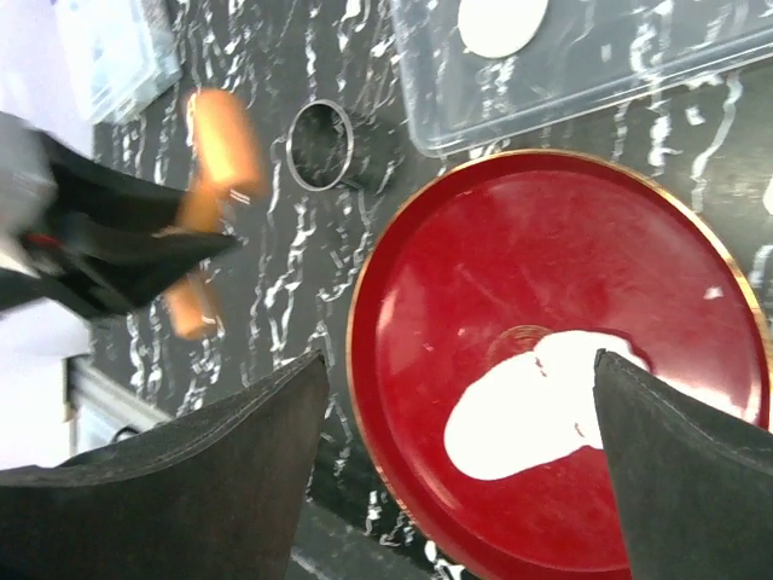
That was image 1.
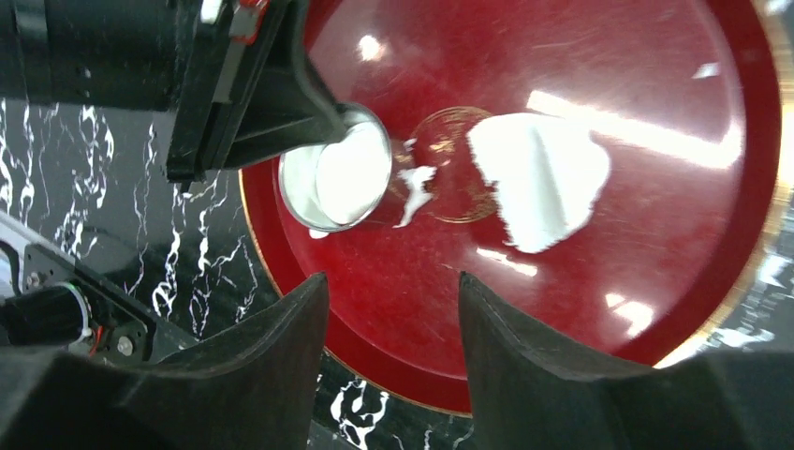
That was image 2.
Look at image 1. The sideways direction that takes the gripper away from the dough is left.
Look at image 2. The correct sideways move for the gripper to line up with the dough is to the right.
